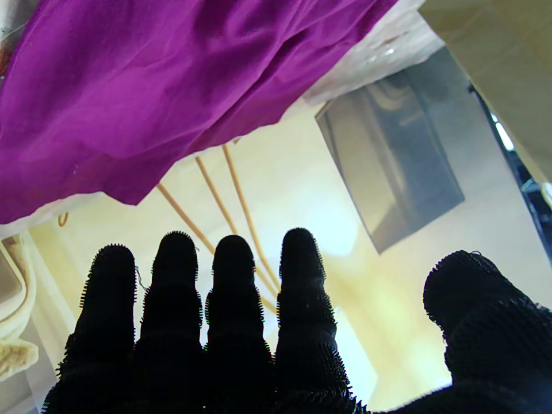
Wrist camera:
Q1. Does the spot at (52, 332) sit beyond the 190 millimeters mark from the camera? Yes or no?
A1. yes

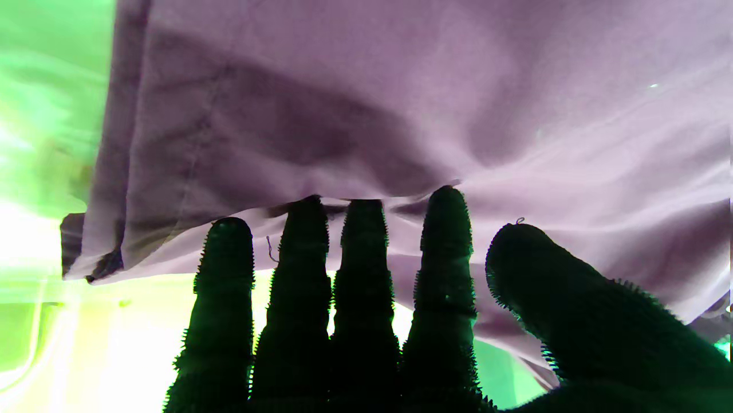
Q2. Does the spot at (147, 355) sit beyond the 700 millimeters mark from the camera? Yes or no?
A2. no

